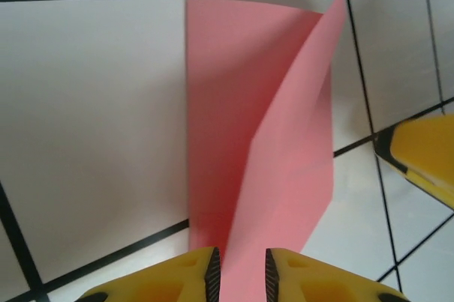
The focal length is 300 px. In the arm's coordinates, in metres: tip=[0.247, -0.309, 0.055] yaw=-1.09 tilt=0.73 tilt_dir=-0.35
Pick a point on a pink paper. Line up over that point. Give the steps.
Pink paper: at (259, 57)
Spot straight below the gripper: (185, 230)
Offset right in the picture ≈ 0.039 m
Offset up in the picture ≈ 0.083 m
Picture right, in the arm's axes = (cos(yaw), sin(yaw)) = (cos(-1.09), sin(-1.09)) = (0.462, -0.887)
Picture up, in the arm's axes = (-sin(yaw), cos(yaw)) = (0.887, 0.462)
Move = offset right × picture right + offset up × picture up = 0.039 × (0.462, -0.887) + 0.083 × (0.887, 0.462) = (0.092, 0.004) m
Target = tip + move = (0.247, -0.309) + (0.092, 0.004) = (0.339, -0.305) m
Distance to move = √(0.092² + 0.004²) = 0.092 m
Lined up already (within 0.02 m)? 0.092 ≥ 0.02, so no
